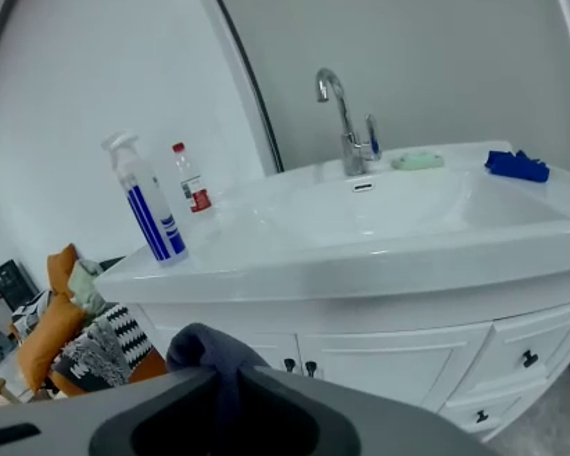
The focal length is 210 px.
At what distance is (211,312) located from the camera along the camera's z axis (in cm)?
28.5

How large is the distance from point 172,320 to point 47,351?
3.305ft

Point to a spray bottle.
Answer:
[147, 216]

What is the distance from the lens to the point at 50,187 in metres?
0.81

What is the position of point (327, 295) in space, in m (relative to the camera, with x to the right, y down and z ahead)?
(0.044, 0.065, 0.200)

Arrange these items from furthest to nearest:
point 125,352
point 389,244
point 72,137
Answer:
point 72,137
point 125,352
point 389,244

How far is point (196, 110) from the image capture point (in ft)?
2.01

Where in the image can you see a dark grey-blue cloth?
[211,361]

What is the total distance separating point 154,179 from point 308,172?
0.44 meters

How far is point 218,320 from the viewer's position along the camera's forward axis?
0.958ft

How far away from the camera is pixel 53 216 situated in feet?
2.97

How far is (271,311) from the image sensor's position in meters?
0.27

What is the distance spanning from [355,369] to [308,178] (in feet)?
1.58

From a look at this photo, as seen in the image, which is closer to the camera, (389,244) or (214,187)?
(389,244)

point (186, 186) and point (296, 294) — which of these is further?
point (186, 186)

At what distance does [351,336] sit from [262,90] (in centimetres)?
80.4

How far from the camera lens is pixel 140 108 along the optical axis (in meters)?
0.62

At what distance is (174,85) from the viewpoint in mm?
581

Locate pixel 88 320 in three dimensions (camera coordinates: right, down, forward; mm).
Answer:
(-1022, 466, 717)
